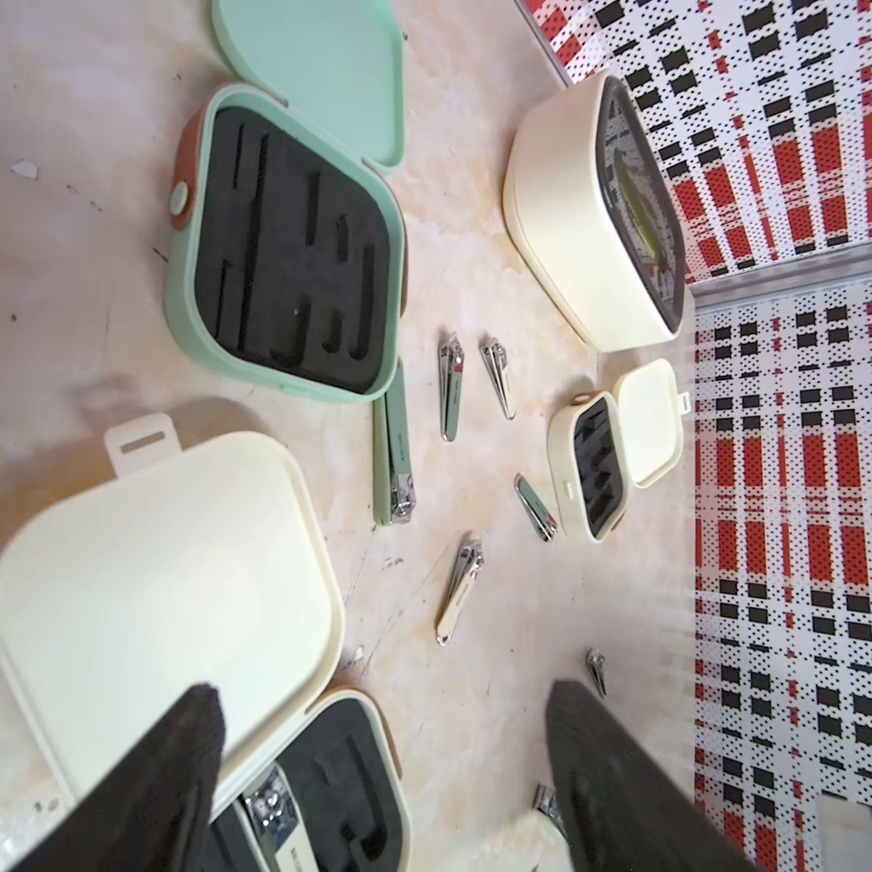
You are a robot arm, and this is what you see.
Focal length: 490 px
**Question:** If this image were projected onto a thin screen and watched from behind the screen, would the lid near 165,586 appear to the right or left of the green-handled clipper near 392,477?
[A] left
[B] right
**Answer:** [B] right

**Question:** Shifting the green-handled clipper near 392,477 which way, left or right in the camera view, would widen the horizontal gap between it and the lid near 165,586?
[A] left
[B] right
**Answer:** [B] right

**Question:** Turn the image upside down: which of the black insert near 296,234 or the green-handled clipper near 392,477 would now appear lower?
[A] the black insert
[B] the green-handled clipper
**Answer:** [A] the black insert

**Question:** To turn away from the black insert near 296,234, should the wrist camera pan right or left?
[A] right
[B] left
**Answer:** [A] right

